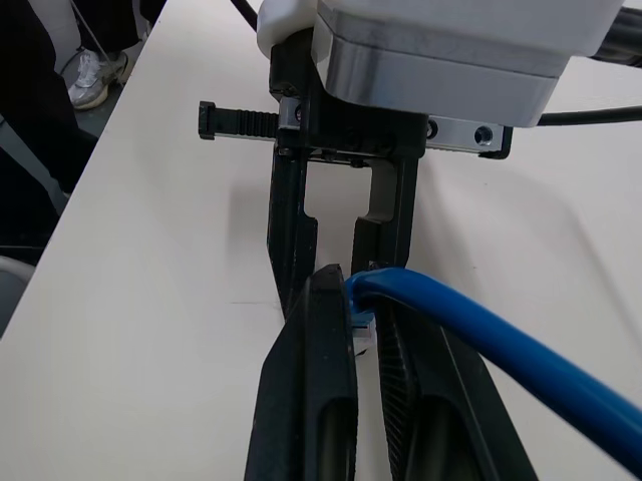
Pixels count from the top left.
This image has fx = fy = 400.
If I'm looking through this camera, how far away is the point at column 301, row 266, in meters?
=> 0.133 m.
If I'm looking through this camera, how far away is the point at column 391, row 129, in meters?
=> 0.115 m.
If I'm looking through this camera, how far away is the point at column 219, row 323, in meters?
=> 0.170 m.
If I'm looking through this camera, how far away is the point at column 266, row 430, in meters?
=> 0.058 m.
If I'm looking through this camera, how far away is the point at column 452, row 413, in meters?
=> 0.059 m.
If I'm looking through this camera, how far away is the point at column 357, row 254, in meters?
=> 0.143 m.
